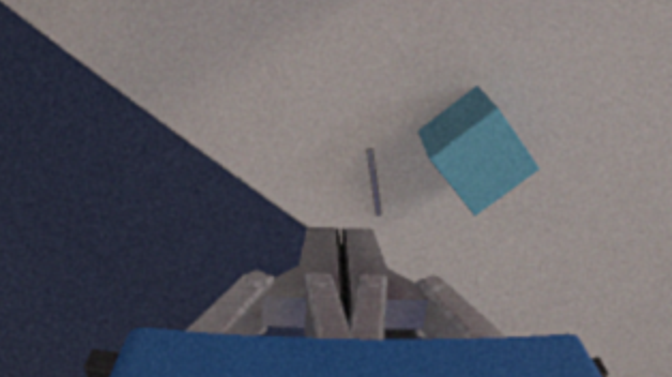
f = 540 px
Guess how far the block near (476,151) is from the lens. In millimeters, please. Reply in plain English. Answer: It's 234 mm away.
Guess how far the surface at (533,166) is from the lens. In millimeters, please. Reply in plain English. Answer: It's 237 mm away.
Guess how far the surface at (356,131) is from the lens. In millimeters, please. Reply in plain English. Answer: It's 272 mm away.
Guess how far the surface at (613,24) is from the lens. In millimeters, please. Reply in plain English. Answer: It's 245 mm away.
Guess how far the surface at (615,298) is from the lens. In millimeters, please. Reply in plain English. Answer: It's 319 mm away.
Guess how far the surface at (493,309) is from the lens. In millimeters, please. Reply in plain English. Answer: It's 321 mm away.
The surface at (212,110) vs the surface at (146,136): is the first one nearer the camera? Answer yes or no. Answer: yes
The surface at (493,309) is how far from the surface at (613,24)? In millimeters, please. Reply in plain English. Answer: Straight line: 182 mm.
